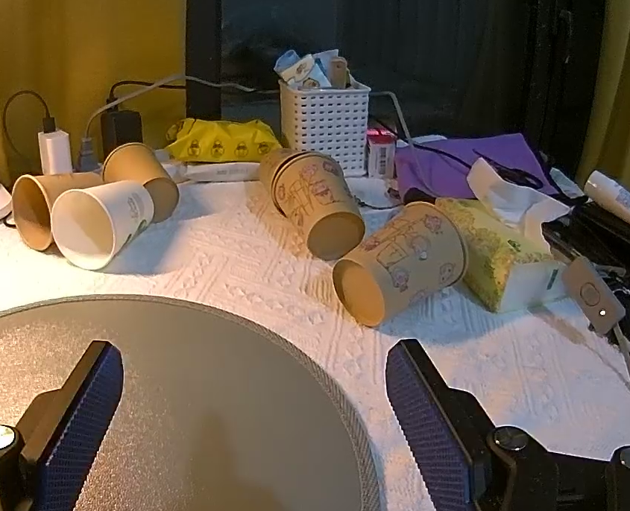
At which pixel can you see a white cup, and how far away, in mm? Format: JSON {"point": [98, 232], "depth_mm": 352}
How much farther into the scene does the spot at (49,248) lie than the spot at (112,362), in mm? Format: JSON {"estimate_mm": 277}
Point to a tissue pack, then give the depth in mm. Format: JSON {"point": [506, 258], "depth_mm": 325}
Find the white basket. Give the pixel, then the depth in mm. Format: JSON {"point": [324, 128], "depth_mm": 540}
